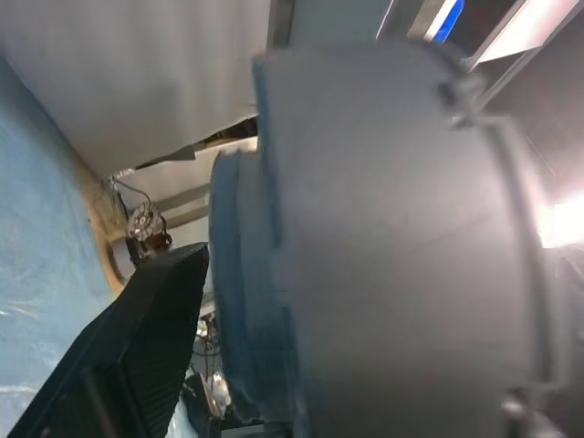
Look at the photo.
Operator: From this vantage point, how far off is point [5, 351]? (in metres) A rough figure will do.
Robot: approx. 0.24 m
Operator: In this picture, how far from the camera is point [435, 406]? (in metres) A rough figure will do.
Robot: approx. 0.06 m
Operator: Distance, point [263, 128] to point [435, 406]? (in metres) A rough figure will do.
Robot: approx. 0.05 m
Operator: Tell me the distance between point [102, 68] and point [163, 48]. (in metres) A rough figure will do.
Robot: approx. 0.11 m
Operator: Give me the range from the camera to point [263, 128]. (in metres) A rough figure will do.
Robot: approx. 0.06 m
